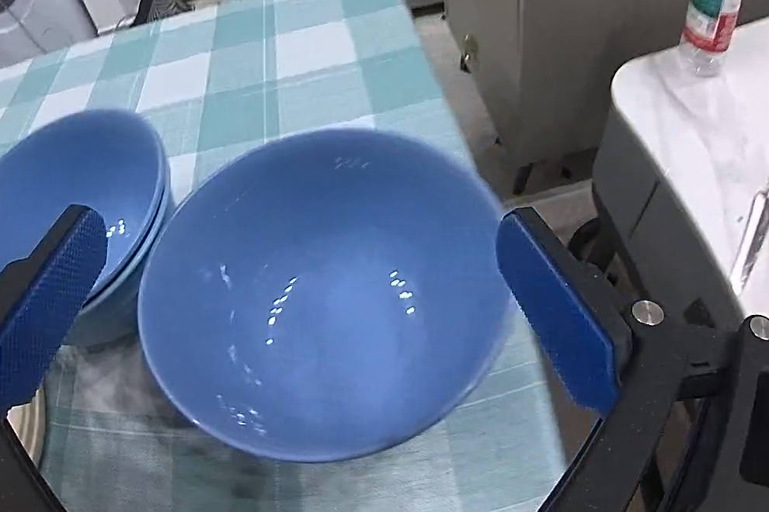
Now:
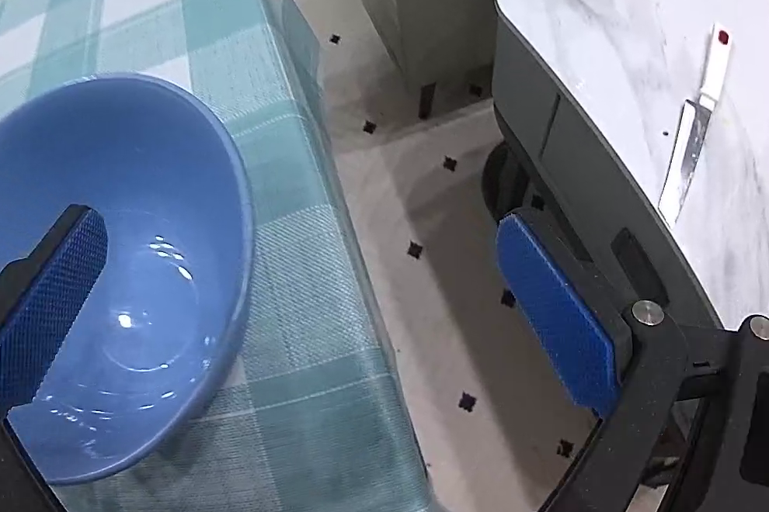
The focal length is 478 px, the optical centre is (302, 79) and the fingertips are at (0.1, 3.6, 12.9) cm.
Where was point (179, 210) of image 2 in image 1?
[422, 255]
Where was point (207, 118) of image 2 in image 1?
[472, 181]
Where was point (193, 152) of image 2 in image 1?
[448, 207]
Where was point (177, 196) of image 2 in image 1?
[421, 242]
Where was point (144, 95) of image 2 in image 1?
[402, 152]
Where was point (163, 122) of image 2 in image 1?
[420, 178]
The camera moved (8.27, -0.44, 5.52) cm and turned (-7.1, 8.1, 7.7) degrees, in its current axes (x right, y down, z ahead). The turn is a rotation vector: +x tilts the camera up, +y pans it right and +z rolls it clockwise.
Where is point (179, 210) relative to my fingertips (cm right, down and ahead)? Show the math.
In image 1: (422, 255)
Lens distortion: too large to triangulate
Depth ≈ 19.8 cm
Right of the camera ≈ -5.3 cm
Down from the camera ≈ 5.7 cm
From the fingertips = (right, down, depth) − fingertips = (-5.3, 5.7, 19.8) − (0.1, 3.6, 12.9) = (-5.4, 2.1, 6.9) cm
Between the fingers? no
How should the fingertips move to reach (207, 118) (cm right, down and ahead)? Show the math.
In image 1: (472, 181)
Lens distortion: small
Without the rotation = (472, 181) rotated by (7.1, -8.1, -7.7) degrees = (405, 100)
Parallax in x = 405 − 207 = 198 px
Pixels from centre = 405 − 302 = 103 px
Depth = (focal length × move right − pixels from centre × move ahead) ÷ parallax = (478 × 8.27 − 103 × 5.52) ÷ 198 = (3953.06 − 568.56) ÷ 198 = 3384.5 ÷ 198 = 17.1 cm
Right of the camera = (x − centre x) × depth ÷ focal length = (207 − 302) × 17.1 ÷ 478 = -3.4 cm
Down from the camera = (y − centre y) × depth ÷ focal length = (118 − 79) × 17.1 ÷ 478 = 1.4 cm
From the fingertips = (right, down, depth) − fingertips = (-3.4, 1.4, 17.1) − (0.1, 3.6, 12.9) = (-3.5, -2.2, 4.2) cm
Between the fingers? no
